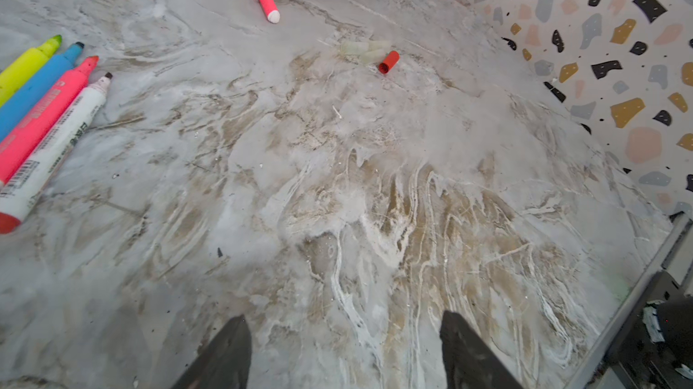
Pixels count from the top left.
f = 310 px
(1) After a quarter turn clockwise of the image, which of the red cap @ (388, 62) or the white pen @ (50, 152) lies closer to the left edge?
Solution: The white pen
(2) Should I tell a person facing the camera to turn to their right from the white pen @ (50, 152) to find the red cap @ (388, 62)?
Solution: No
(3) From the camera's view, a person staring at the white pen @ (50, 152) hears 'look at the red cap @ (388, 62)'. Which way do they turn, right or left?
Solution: Right
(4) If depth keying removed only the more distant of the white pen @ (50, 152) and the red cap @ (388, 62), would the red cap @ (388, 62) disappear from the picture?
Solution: Yes
